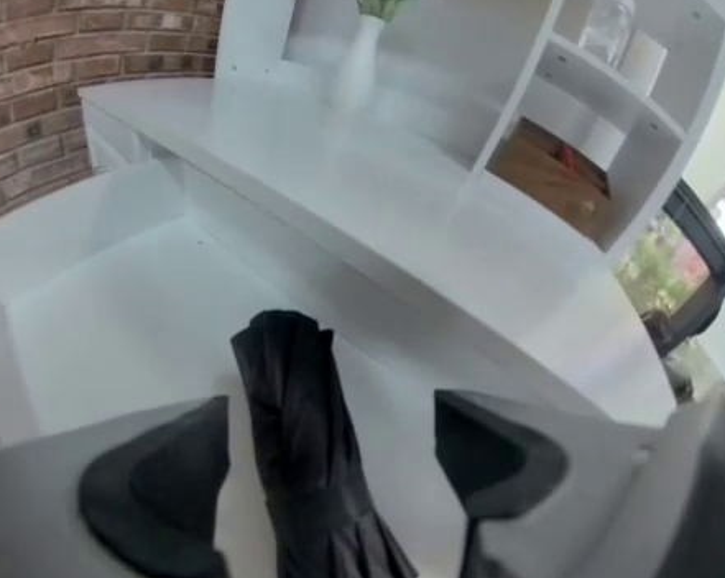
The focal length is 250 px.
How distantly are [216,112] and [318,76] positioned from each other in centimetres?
52.0

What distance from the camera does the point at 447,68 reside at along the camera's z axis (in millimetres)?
471

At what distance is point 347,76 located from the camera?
0.394 meters

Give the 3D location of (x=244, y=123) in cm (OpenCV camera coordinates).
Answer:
(-11.8, -17.3, 20.7)

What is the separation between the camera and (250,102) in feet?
0.964

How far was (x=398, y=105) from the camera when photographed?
544mm

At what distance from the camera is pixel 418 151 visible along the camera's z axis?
344 millimetres

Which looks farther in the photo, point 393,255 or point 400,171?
point 400,171

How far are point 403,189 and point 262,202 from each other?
0.118 metres

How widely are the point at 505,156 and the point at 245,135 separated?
0.364m

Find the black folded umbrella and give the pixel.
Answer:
(313,501)

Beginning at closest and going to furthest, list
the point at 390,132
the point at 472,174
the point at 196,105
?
the point at 196,105, the point at 472,174, the point at 390,132

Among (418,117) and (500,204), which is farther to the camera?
(418,117)

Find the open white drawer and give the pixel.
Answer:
(102, 301)

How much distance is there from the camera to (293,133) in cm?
22.3

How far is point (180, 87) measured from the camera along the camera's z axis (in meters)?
0.302

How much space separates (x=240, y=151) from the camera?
0.155 metres

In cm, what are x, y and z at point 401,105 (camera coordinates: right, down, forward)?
(11.4, -46.1, 54.3)

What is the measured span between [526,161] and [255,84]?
2.078 ft
